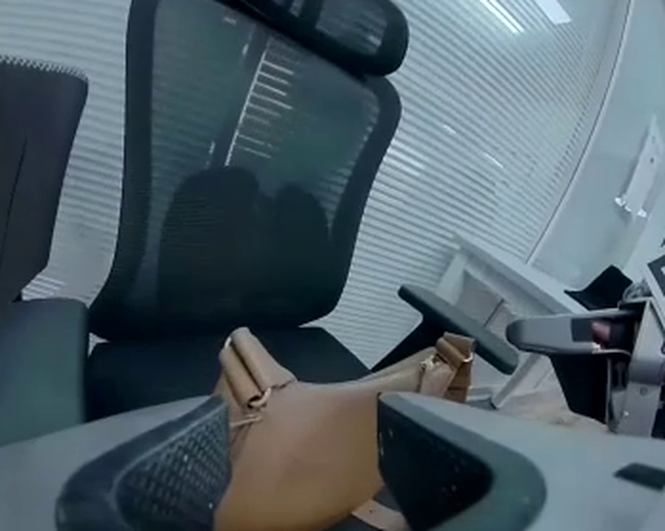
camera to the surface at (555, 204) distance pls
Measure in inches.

It's about 35.6 in away.

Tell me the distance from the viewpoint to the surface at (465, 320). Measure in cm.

I'd say 49.1 cm.

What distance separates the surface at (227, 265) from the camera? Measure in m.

About 0.437 m from the camera.

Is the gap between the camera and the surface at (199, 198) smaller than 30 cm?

nope

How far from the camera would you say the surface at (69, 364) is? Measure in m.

About 0.161 m.

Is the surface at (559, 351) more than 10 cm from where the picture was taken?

yep

